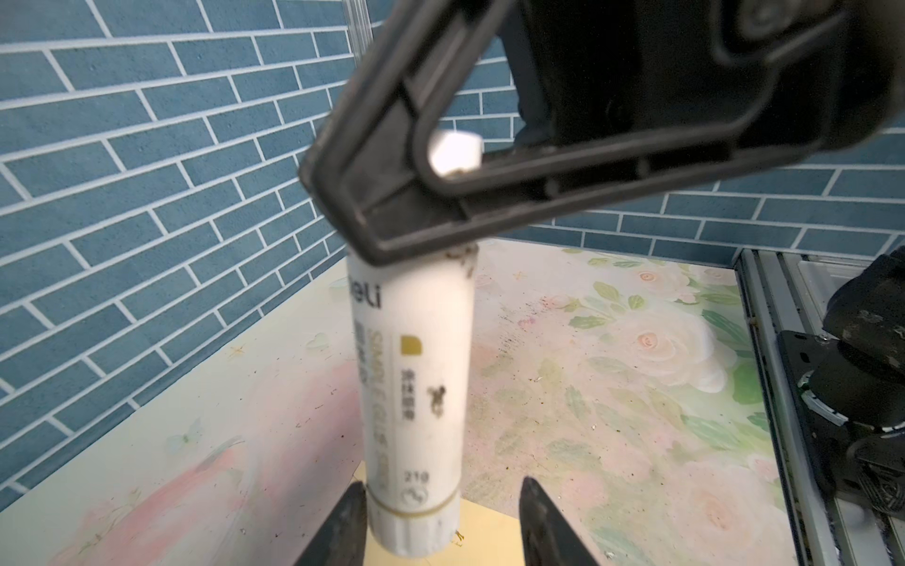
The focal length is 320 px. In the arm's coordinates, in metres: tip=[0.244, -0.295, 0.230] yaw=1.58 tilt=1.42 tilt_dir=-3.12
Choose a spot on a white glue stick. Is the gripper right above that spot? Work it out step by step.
White glue stick: pixel (425, 403)
Where the gripper would land: (437, 493)
Error right in the picture ≈ 0.002 m
Error up in the picture ≈ -0.003 m
Picture right, in the arm's axes = (cos(yaw), sin(yaw)) = (cos(1.58), sin(1.58)) = (-0.009, 1.000)
Picture up, in the arm's axes = (-sin(yaw), cos(yaw)) = (-1.000, -0.009)
Move = error right · picture right + error up · picture up = 0.002 · (-0.009, 1.000) + (-0.003) · (-1.000, -0.009) = (0.003, 0.002) m
New position = tip + move = (0.244, -0.295) + (0.003, 0.002) = (0.247, -0.293) m
Distance to move = √(0.003² + 0.002²) = 0.004 m
Lined up (within 0.02 m)? 0.004 < 0.02, so yes
